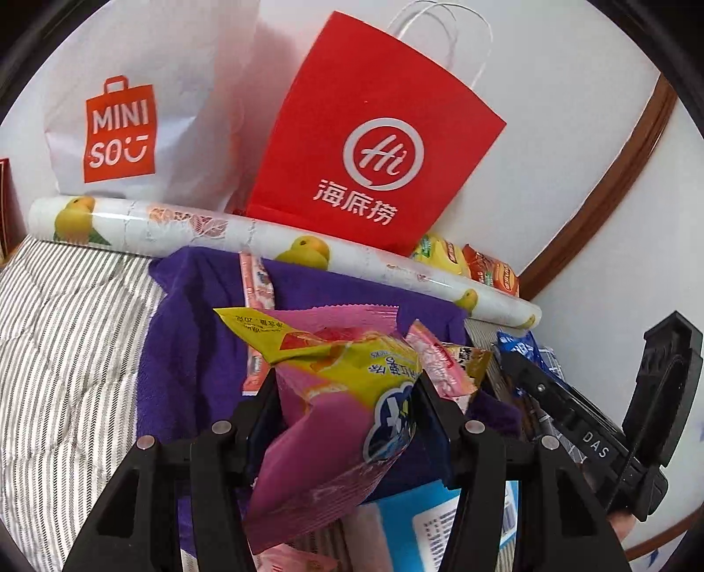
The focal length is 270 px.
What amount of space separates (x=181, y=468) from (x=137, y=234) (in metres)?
0.216

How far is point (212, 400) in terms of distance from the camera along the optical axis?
167 millimetres

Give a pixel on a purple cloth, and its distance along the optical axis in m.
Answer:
(193, 352), 0.164 m

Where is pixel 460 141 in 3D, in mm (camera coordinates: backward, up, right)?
(-236, 179, 123)

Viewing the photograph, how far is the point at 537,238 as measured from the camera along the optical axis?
53.9 centimetres

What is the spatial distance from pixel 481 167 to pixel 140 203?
0.491 metres

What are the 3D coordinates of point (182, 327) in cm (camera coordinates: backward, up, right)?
(-15.9, -1.4, -11.2)

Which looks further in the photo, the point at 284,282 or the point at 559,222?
the point at 559,222

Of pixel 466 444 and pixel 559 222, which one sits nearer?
pixel 466 444

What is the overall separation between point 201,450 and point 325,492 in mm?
45

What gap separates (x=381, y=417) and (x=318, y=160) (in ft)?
0.795

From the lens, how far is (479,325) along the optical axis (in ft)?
1.424

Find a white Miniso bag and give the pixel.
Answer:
[122, 127]

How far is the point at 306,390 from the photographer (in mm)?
84

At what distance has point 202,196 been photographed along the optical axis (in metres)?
0.230

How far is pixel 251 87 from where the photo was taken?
232 mm

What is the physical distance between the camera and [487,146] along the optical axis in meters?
0.243

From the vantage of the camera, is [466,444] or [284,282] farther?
[284,282]

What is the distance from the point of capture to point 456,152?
0.247 metres
